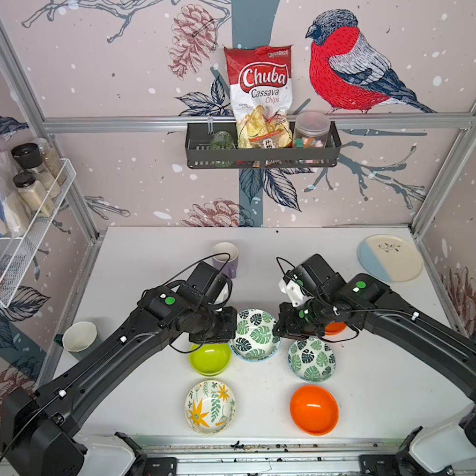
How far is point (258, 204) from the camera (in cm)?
121.8
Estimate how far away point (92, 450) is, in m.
0.512
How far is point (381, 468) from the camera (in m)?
0.746
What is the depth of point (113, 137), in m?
1.012
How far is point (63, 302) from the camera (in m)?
1.105
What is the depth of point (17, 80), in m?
0.835
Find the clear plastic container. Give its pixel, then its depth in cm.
(312, 127), 83.0 cm
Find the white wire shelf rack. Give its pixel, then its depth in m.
(5, 254), 0.757 m
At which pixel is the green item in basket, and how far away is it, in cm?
(217, 143), 93.4 cm
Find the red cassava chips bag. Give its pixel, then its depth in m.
(260, 78), 0.804 m
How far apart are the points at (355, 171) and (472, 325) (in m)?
0.587
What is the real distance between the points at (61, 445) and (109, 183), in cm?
87.4
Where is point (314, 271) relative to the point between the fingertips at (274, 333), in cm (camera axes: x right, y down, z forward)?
5.3, -14.6, -16.7
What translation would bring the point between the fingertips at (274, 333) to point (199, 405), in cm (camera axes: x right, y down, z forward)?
-17.6, 19.1, 6.3
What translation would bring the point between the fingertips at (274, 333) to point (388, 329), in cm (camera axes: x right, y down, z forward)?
14.6, -6.3, -25.4
